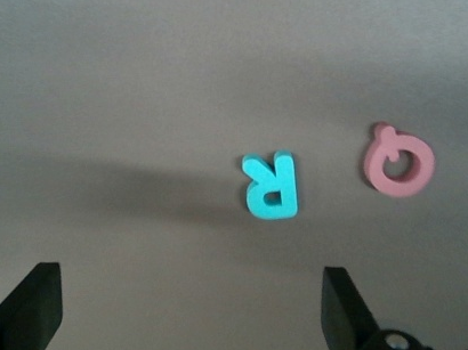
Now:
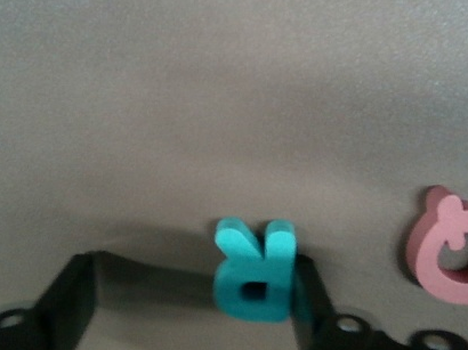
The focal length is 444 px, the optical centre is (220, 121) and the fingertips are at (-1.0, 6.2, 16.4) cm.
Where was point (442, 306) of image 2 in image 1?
[389, 200]
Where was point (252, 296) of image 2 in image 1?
[273, 202]
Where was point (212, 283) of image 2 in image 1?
[245, 197]
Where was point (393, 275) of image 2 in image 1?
[356, 182]
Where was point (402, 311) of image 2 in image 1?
[364, 206]
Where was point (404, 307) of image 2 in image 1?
[365, 203]
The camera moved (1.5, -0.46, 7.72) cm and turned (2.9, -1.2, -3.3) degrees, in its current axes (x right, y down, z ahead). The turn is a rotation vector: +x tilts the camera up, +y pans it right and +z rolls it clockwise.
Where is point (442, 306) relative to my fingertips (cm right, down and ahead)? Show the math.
Match in image 1: (389, 200)
Lens distortion: small
With the camera's turn undone = (389, 200) rotated by (-2.9, 1.2, 3.3) degrees = (396, 234)
Parallax in y = 234 − 306 = -72 px
Pixels from centre = 234 − 121 = 113 px
Depth = (focal length × move down − pixels from centre × move ahead) ÷ parallax = (444 × (-0.46) − 113 × 7.72) ÷ (-72) = (-204.24 − 872.36) ÷ (-72) = -1076.6 ÷ (-72) = 15.0 cm
Right of the camera = (x − centre x) × depth ÷ focal length = (442 − 220) × 15.0 ÷ 444 = 7.5 cm
Down from the camera = (y − centre y) × depth ÷ focal length = (306 − 121) × 15.0 ÷ 444 = 6.2 cm
Offset = (right, down, depth) − fingertips = (7.5, 6.2, 15.0) − (-1.0, 6.2, 16.4) = (8.5, 0.0, -1.4) cm
Would the fingertips close on that exact spot? no
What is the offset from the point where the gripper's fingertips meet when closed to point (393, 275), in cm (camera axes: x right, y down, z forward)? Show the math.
Match in image 1: (356, 182)
Lens distortion: small
With the camera's turn undone = (356, 182) rotated by (-2.9, 1.2, 3.3) degrees = (363, 214)
Parallax in y = 214 − 275 = -61 px
Pixels from centre = 214 − 121 = 93 px
Depth = (focal length × move down − pixels from centre × move ahead) ÷ parallax = (444 × (-0.46) − 93 × 7.72) ÷ (-61) = (-204.24 − 717.96) ÷ (-61) = -922.2 ÷ (-61) = 15.1 cm
Right of the camera = (x − centre x) × depth ÷ focal length = (393 − 220) × 15.1 ÷ 444 = 5.9 cm
Down from the camera = (y − centre y) × depth ÷ focal length = (275 − 121) × 15.1 ÷ 444 = 5.2 cm
Offset = (right, down, depth) − fingertips = (5.9, 5.2, 15.1) − (-1.0, 6.2, 16.4) = (6.9, -1.0, -1.3) cm
Would the fingertips close on that exact spot? no
